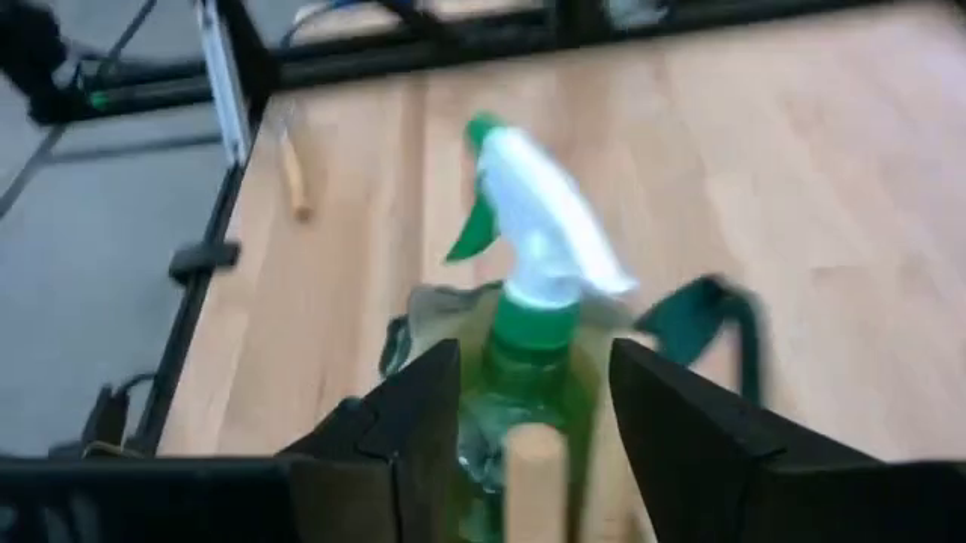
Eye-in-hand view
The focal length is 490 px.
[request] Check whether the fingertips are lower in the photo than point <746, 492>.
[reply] no
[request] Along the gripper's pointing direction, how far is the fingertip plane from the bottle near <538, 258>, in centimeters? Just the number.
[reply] 6.6
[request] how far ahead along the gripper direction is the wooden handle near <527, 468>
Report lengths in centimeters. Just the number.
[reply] 3.1
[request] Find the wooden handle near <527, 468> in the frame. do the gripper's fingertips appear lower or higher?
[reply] higher
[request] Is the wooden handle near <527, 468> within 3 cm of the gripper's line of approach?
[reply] no
